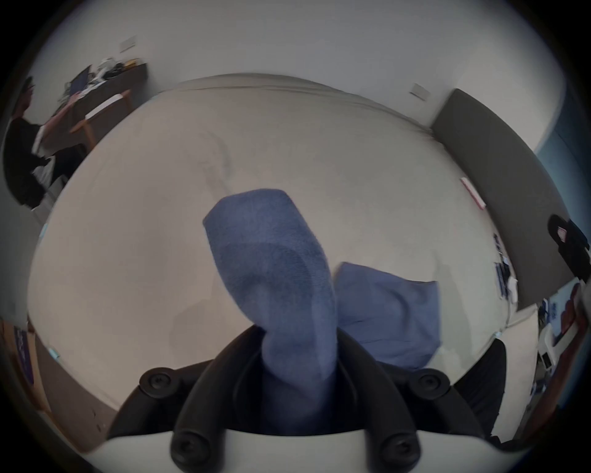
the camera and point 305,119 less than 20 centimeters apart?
No

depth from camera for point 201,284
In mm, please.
213

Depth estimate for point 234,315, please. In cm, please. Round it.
20

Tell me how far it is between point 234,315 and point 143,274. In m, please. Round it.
0.16

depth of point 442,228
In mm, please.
377

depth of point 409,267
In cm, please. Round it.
29

